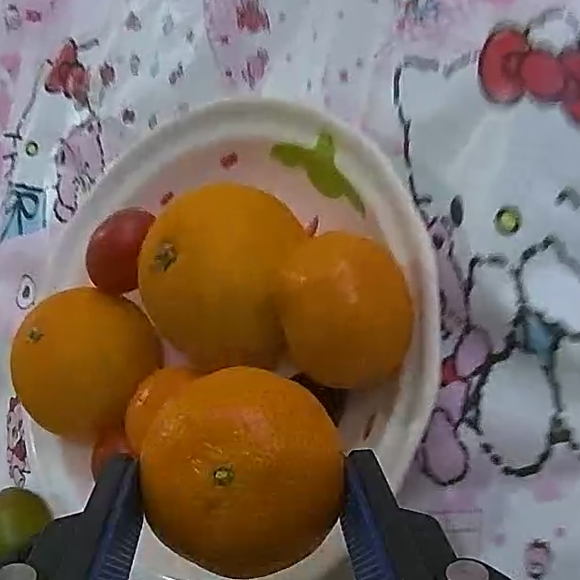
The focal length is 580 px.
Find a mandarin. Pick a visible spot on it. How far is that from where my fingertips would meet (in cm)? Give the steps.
Where the fingertips would meet: pixel (245, 482), depth ≈ 12.9 cm
Mandarin: pixel (241, 472), depth ≈ 10.4 cm
Ahead = object depth - fingertip depth = 10.4 - 12.9 = -2.5 cm
Right of the fingertips ≈ -0.1 cm
Down from the fingertips ≈ -0.9 cm
Straight-line distance = √(ahead² + right² + down²) = √((-2.5)² + (-0.1)² + (-0.9)²) = 2.7 cm
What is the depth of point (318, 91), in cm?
20.7
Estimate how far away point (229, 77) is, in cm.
23.5
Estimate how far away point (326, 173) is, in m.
0.20
